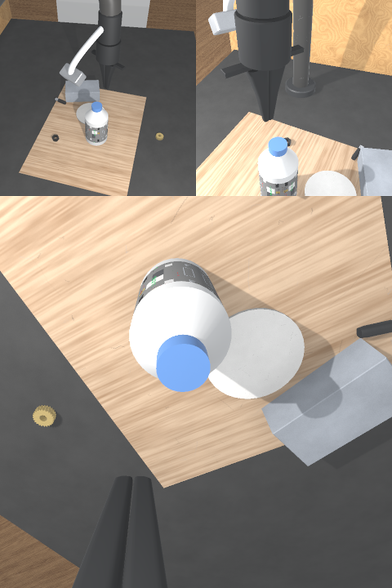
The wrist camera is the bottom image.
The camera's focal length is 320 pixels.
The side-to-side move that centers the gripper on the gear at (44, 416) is 5.0 inches left.
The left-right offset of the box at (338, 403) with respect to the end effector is 6.9 inches right.
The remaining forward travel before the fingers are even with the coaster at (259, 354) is 8.2 inches.
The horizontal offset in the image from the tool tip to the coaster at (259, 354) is 4.2 inches right.
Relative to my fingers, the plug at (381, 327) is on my right.
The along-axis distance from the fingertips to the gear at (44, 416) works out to 8.3 inches.
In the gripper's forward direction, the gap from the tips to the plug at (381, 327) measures 7.9 inches.
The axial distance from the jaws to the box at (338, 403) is 6.6 inches.
